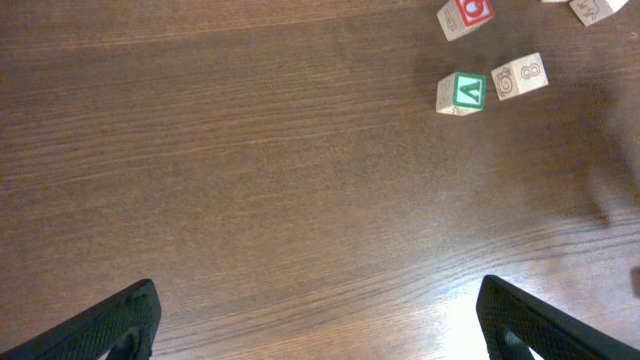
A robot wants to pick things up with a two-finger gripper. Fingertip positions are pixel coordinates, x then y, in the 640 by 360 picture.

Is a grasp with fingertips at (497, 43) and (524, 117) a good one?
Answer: Yes

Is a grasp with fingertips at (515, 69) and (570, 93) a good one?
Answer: No

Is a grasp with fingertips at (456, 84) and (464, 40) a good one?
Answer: No

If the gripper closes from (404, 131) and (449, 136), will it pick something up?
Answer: No

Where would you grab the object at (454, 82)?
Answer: [[421, 99], [486, 96]]

